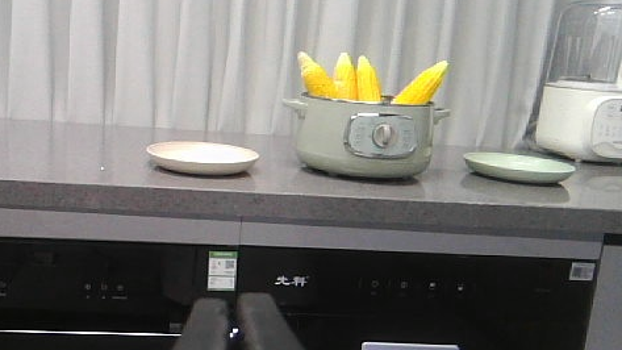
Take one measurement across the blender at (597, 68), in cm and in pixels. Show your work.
Real size ≈ 35.1 cm
Opposite edges: (592, 159), (601, 0)
Apparent size = √((601 − 592)² + (159 − 0)²) = 159 px
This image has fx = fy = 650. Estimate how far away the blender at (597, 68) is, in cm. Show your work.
Distance = focal length × real size ÷ apparent size = 650 × 35.1 ÷ 159 = 143.5 cm
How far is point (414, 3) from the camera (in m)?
1.543
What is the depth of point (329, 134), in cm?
107.8
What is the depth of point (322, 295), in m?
1.018
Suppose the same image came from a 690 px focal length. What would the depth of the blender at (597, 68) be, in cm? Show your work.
Distance = focal length × real size ÷ apparent size = 690 × 35.1 ÷ 159 = 152.3 cm
